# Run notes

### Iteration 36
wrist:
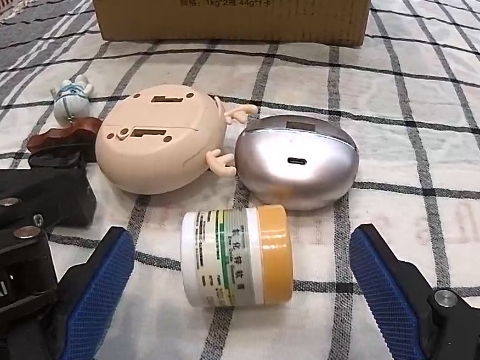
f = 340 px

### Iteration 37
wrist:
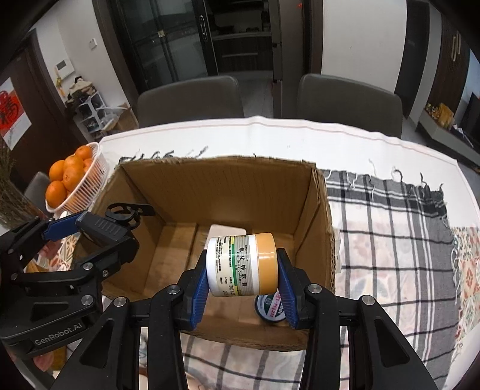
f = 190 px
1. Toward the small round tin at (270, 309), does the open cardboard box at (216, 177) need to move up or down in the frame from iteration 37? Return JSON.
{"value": "down"}
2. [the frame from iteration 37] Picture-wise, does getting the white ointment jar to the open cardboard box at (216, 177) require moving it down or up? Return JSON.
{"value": "up"}
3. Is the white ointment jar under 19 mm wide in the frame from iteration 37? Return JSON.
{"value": false}
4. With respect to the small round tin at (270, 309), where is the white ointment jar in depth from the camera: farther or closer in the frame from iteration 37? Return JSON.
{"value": "closer"}
